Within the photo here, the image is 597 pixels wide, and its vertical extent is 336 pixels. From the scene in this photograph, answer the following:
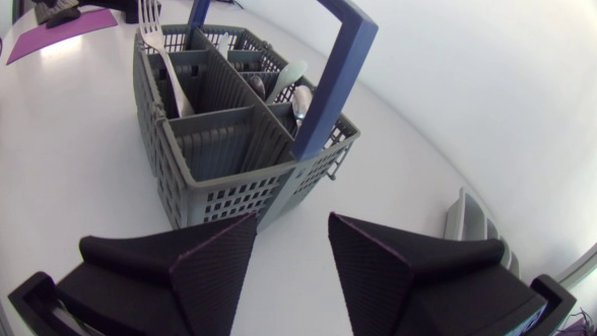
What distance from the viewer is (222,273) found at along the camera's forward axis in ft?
0.26

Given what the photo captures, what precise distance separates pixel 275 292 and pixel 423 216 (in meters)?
0.30

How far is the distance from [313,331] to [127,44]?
57.7 centimetres

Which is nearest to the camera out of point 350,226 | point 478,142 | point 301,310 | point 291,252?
point 350,226

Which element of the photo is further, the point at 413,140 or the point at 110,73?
the point at 413,140

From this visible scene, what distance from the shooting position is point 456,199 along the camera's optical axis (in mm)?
462

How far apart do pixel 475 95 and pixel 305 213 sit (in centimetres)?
57.5

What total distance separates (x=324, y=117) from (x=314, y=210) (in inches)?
6.01

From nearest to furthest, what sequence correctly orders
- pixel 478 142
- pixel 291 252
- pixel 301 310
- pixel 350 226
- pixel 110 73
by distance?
pixel 350 226, pixel 301 310, pixel 291 252, pixel 110 73, pixel 478 142

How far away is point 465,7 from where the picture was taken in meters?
0.38

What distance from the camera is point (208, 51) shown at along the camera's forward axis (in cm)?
20.8

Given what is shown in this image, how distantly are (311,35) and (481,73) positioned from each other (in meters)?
0.55

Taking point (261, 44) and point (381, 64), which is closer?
point (261, 44)

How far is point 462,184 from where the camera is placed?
21.06 inches

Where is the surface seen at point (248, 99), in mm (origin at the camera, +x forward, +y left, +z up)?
(189, 43, 58)

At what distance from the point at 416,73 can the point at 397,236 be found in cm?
63.2

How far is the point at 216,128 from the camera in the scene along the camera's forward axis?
7.29 inches

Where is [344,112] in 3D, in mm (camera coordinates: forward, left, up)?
(478, -99, 119)

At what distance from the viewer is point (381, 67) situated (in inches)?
23.88

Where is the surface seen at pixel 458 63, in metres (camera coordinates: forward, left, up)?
(0.467, -0.435, 0.277)

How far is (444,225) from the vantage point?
1.213ft

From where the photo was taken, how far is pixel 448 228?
345 mm

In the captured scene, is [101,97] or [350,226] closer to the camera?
[350,226]
